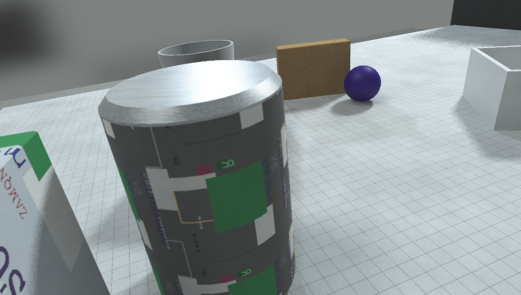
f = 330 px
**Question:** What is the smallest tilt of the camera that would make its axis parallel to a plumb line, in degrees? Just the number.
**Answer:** 63

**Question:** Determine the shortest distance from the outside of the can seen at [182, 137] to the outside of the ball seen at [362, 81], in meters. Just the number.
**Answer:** 0.233

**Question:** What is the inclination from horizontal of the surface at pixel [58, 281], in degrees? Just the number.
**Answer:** 90

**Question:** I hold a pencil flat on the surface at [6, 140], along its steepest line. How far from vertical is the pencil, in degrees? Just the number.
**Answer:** 90

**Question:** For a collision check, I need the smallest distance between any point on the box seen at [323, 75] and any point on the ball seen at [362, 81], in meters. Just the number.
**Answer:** 0.014

